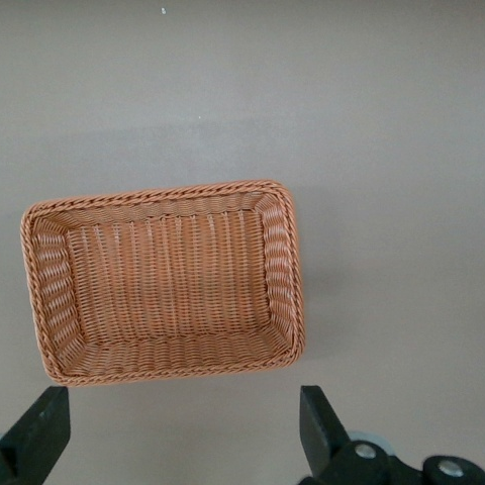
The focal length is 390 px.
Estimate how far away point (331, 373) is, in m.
0.575
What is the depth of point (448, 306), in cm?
56.3
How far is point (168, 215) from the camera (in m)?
0.536
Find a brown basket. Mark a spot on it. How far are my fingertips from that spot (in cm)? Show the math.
Where the fingertips would meet: pixel (185, 394), depth: about 16.4 cm
Brown basket: pixel (172, 282), depth: about 55.3 cm
Ahead = object depth - fingertip depth = 55.3 - 16.4 = 38.9 cm
Right of the fingertips: about -4.3 cm
Down from the fingertips: about -1.2 cm
Straight-line distance = sqrt(ahead^2 + right^2 + down^2) = sqrt(38.9^2 + (-4.3)^2 + (-1.2)^2) = 39.2 cm
